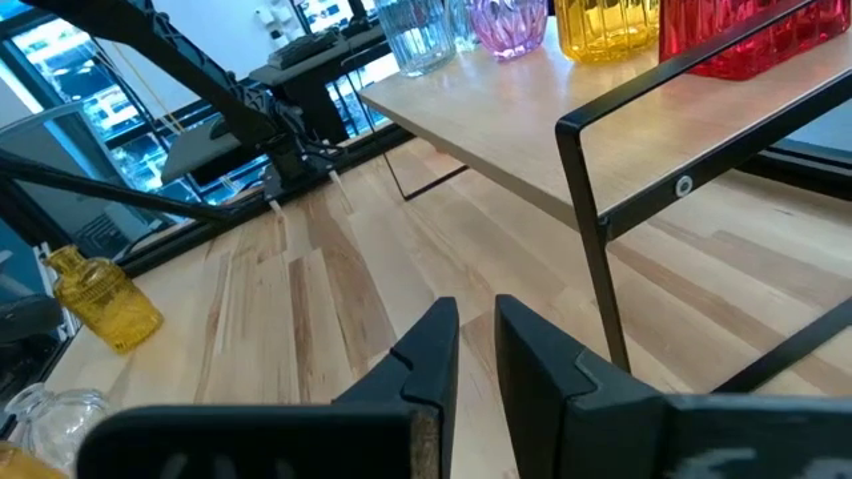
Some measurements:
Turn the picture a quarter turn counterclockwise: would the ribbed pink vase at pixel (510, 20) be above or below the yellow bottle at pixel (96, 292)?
Above.

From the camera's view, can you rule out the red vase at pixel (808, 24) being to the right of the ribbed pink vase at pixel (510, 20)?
No.

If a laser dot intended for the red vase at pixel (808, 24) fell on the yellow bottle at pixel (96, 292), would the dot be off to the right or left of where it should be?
Left.

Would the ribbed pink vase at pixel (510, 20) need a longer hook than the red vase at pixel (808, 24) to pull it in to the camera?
Yes.

